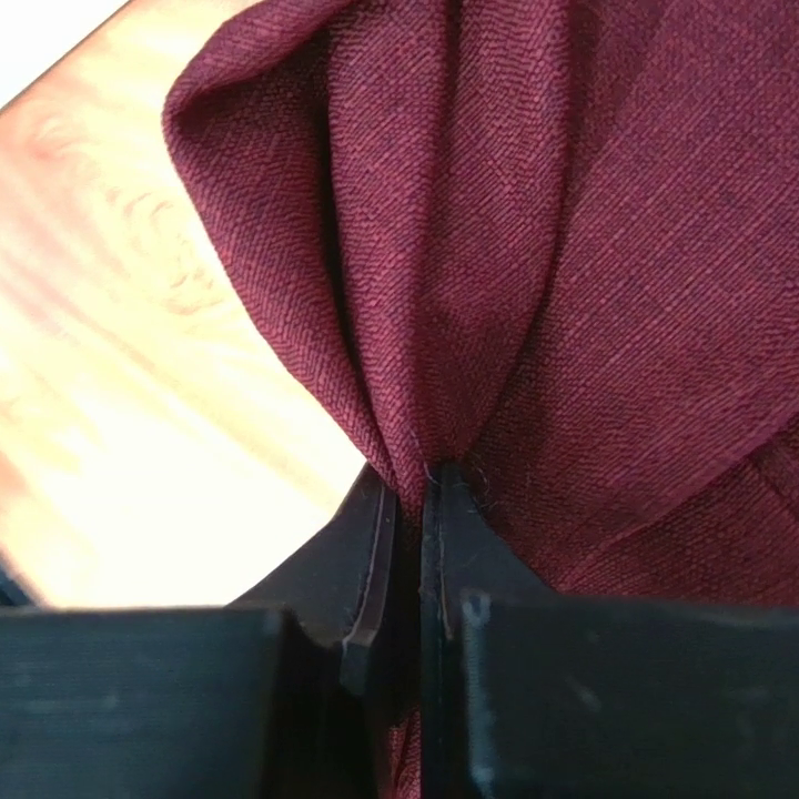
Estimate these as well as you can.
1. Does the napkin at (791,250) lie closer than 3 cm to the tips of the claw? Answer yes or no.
No
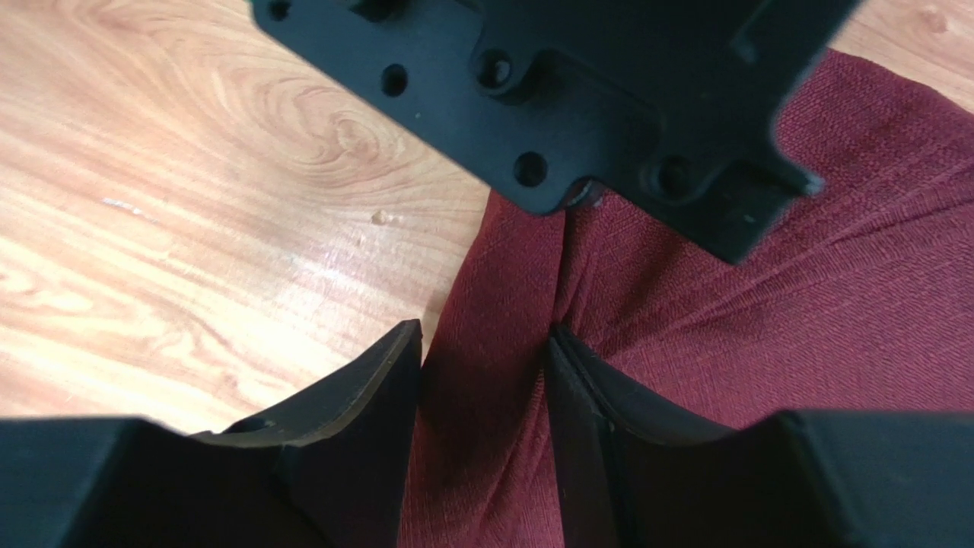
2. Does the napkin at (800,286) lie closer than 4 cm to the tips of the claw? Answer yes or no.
No
